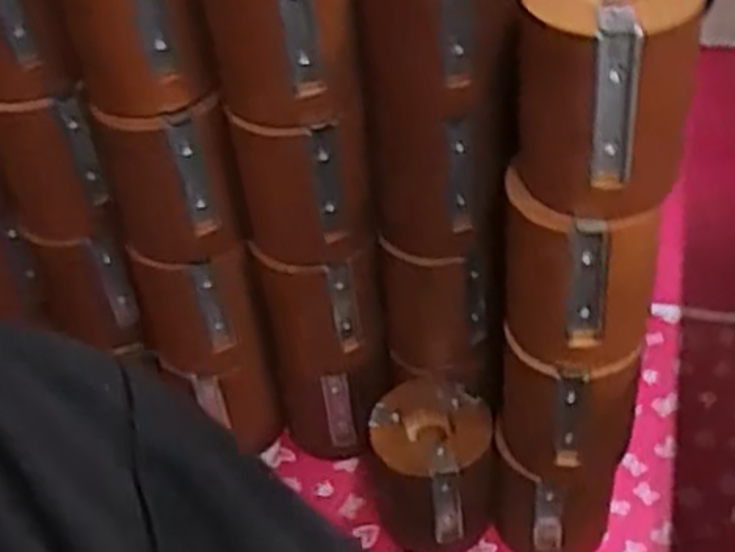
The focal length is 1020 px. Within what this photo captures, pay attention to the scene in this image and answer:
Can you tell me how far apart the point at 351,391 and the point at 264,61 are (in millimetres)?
257

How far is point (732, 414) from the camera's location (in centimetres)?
75.4

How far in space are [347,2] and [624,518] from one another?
1.353ft

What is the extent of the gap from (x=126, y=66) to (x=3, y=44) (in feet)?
0.237

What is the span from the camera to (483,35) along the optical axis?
1.712ft

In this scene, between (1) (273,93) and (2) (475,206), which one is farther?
(2) (475,206)

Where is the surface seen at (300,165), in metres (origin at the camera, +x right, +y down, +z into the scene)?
(-0.038, -0.063, 0.579)

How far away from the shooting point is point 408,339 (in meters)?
0.682

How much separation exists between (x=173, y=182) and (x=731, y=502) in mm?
439

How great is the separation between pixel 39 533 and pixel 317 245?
1.547 feet

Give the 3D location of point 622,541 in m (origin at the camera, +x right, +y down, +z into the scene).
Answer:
(0.177, 0.183, 0.695)

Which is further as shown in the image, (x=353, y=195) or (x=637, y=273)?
(x=353, y=195)

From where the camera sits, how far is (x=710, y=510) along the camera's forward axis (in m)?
0.698

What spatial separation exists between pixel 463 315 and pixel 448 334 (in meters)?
0.019

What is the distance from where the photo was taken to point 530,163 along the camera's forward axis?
48.5cm

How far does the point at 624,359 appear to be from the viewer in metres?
0.542

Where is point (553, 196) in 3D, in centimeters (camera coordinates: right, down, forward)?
(8.9, -3.8, 48.1)

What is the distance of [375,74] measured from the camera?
534mm

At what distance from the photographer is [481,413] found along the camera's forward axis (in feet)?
2.144

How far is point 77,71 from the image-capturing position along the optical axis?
0.577 m

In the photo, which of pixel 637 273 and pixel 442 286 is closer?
pixel 637 273
